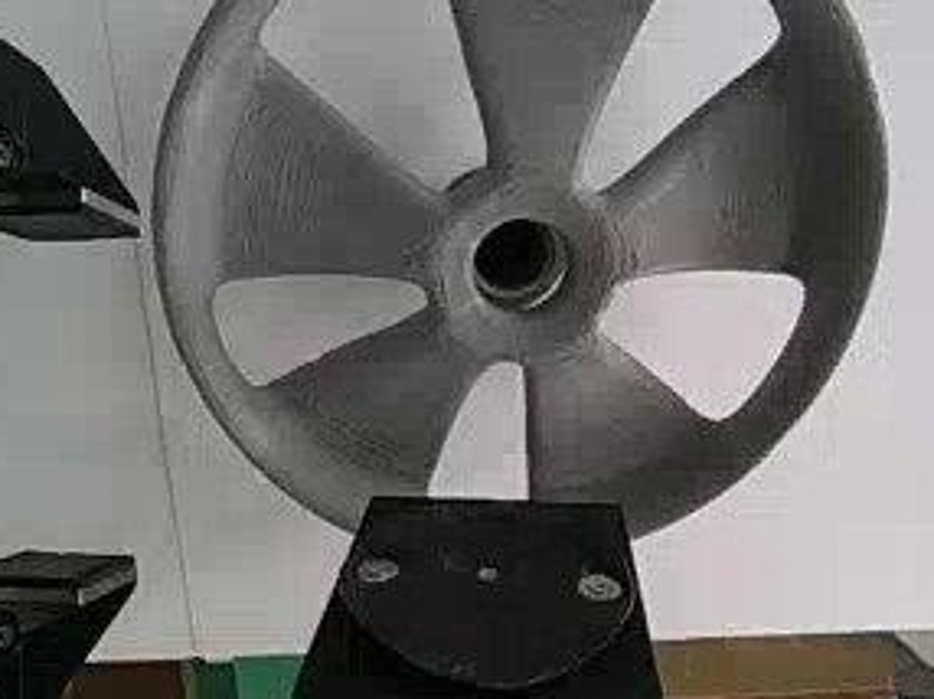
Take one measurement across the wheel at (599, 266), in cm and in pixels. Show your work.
True span ≈ 28.3 cm
Edges: (158, 266), (873, 266)
Span in pixels = 873 - 158 = 715 px
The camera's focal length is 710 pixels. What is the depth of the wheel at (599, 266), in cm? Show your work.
Depth = focal length × true span / span in pixels = 710 × 28.3 / 715 = 28.1 cm
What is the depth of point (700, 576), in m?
0.48
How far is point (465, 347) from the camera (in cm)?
30.5
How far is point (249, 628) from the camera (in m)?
0.48
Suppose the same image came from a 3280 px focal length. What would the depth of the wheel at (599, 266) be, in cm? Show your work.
Depth = focal length × true span / span in pixels = 3280 × 28.3 / 715 = 129.8 cm
